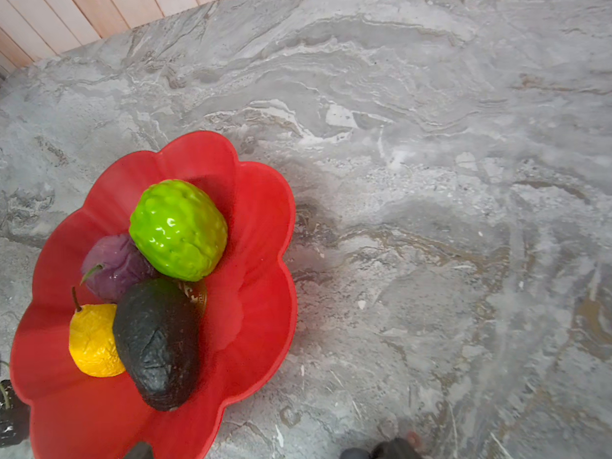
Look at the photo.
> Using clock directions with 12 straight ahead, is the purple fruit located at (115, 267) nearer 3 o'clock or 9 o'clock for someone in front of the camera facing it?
3 o'clock
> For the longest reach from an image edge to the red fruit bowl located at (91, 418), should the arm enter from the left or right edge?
right
